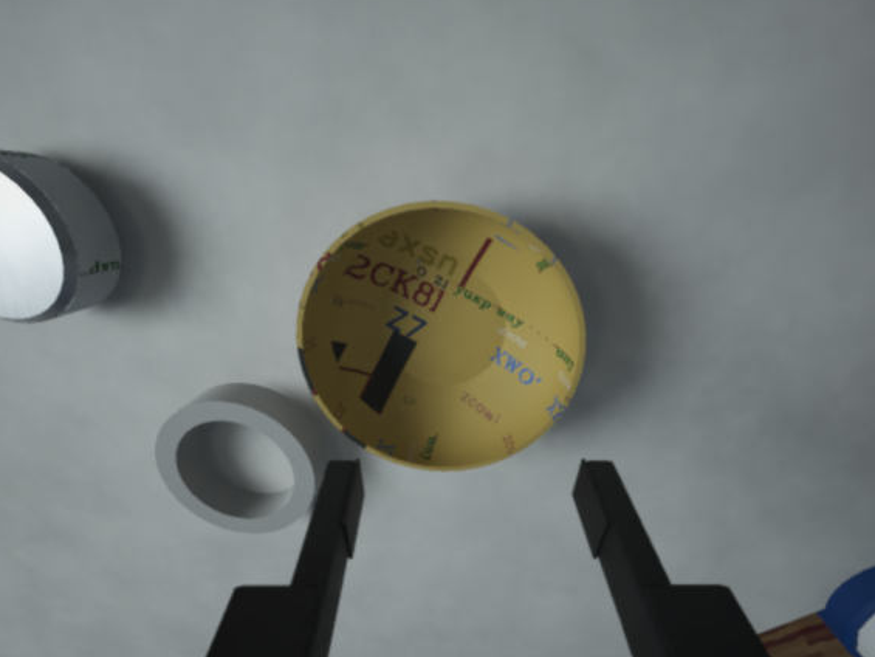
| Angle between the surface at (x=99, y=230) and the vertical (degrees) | 0° |
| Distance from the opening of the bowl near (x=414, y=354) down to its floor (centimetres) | 3.7 cm |
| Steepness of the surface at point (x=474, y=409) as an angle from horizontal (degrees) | 34° |
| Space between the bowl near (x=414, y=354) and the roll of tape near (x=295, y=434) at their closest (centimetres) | 4.0 cm |
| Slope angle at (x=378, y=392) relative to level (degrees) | 36° |
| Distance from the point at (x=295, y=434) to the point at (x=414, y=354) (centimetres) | 8.7 cm |
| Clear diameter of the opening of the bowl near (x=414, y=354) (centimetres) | 13.3 cm |
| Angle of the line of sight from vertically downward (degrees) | 19° |
